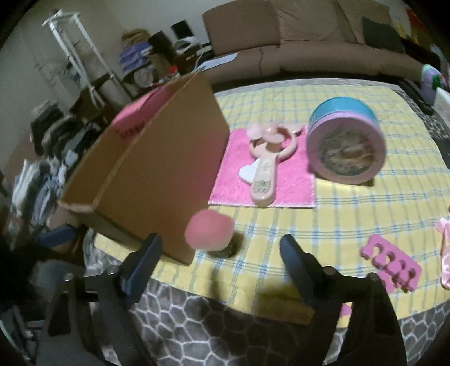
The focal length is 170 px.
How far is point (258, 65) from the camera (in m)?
0.770
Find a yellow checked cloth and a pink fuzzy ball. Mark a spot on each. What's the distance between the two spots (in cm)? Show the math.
Yellow checked cloth: pixel (333, 226), depth: about 17.0 cm
Pink fuzzy ball: pixel (210, 229), depth: about 15.7 cm
Difference in the image plane: about 14.5 cm
Depth difference = 17.0 - 15.7 = 1.3 cm
Straight-line distance = sqrt(difference in the image plane^2 + depth difference^2) = sqrt(14.5^2 + 1.3^2) = 14.6 cm
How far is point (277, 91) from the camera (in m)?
0.401
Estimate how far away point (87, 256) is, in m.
0.481
